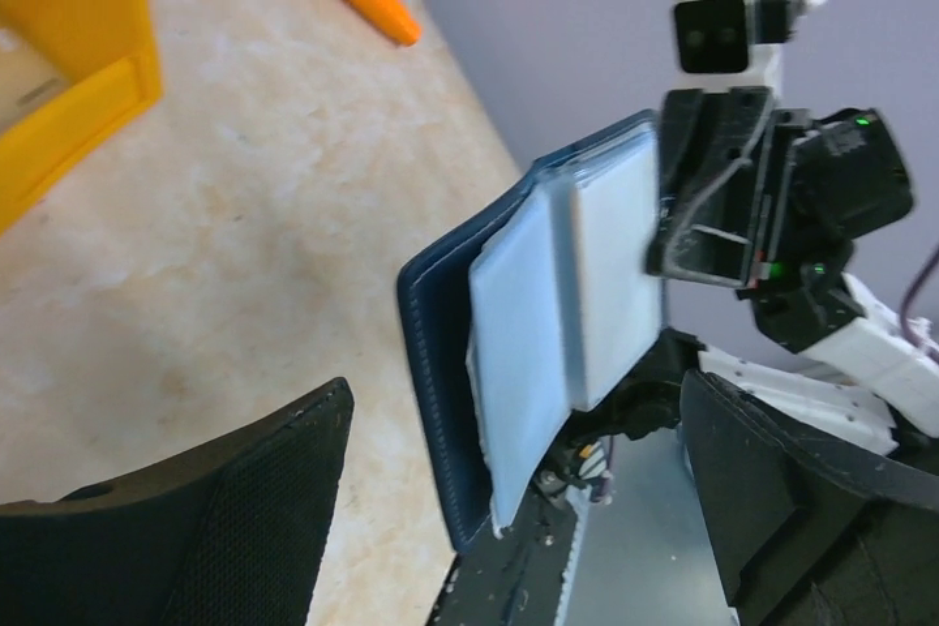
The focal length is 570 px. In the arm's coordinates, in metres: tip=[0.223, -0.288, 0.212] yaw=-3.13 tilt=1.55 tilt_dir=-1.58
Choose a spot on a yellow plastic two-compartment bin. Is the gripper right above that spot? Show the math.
Yellow plastic two-compartment bin: pixel (90, 33)
Spot straight below the gripper: (478, 404)
Offset right in the image ≈ -0.126 m
Offset up in the image ≈ 0.179 m
Image right, in the arm's axes = (cos(yaw), sin(yaw)) = (cos(-3.13), sin(-3.13)) = (-1.000, -0.012)
Image up, in the arm's axes = (-sin(yaw), cos(yaw)) = (0.012, -1.000)
Move = offset right × image right + offset up × image up = -0.126 × (-1.000, -0.012) + 0.179 × (0.012, -1.000) = (0.128, -0.177) m
Goal = tip + move = (0.223, -0.288) + (0.128, -0.177) = (0.351, -0.465) m
Distance to move = √(0.128² + (-0.177)²) = 0.218 m
Lined up (within 0.02 m)? 0.218 ≥ 0.02, so no
